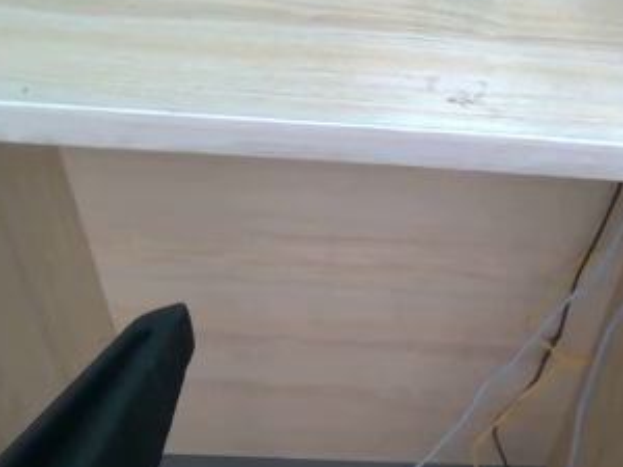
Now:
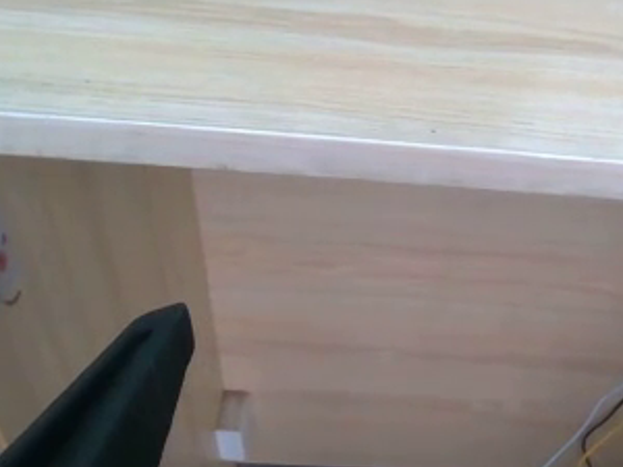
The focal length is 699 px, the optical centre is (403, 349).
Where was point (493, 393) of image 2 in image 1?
[395, 380]
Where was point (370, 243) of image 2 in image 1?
[248, 229]
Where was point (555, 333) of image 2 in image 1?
[447, 319]
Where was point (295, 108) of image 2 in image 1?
out of view
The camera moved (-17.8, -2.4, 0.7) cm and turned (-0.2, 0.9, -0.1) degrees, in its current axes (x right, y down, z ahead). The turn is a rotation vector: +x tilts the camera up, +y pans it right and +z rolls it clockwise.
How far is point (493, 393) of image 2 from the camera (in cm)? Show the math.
Match in image 1: (395, 380)
Lens distortion: small
Corrected for the turn = (395, 380) rotated by (0.2, -0.9, 0.1) degrees = (384, 378)
Disparity in x = 384 - 493 = -109 px
Pixels from centre = 384 - 403 = -19 px
Depth = (focal length · move right - pixels from centre · move ahead) / disparity = (699 · (-17.8) - (-19) · 0.7) / (-109) = (-12442.2 - (-13.3)) / (-109) = -12428.9 / (-109) = 114.0 cm
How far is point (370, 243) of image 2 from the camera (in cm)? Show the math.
Match in image 1: (248, 229)
Lens distortion: small
Corrected for the turn = (248, 229) rotated by (0.2, -0.9, 0.1) degrees = (237, 226)
Disparity in x = 237 - 370 = -133 px
Pixels from centre = 237 - 403 = -166 px
Depth = (focal length · move right - pixels from centre · move ahead) / disparity = (699 · (-17.8) - (-166) · 0.7) / (-133) = (-12442.2 - (-116.2)) / (-133) = -12326 / (-133) = 92.7 cm
